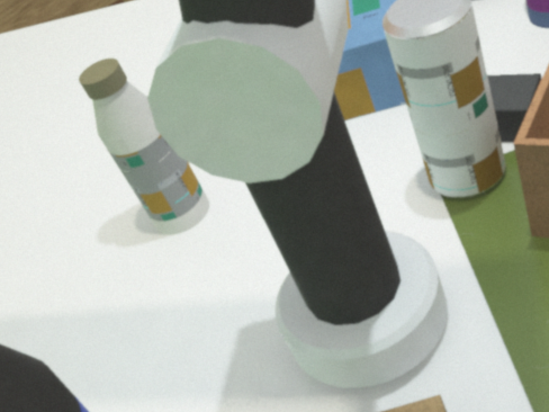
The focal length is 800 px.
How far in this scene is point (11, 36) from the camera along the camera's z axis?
1.04 metres

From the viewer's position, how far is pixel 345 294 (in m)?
0.43

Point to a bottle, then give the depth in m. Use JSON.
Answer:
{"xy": [143, 150], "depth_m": 0.570}

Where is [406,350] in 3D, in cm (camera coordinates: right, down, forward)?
(7.3, 8.0, 43.7)

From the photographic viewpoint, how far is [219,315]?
538 millimetres

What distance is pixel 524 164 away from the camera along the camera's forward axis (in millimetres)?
451

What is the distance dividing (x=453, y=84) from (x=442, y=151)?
5.1 cm

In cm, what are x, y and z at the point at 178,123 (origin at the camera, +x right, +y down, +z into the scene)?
(-4.1, -3.6, 35.0)

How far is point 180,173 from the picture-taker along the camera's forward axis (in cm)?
59.6

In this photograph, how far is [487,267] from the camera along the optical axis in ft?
1.59

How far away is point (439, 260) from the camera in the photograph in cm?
50.5

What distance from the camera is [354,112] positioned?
25.38 inches

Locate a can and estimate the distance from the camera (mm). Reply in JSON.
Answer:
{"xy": [446, 88], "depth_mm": 474}
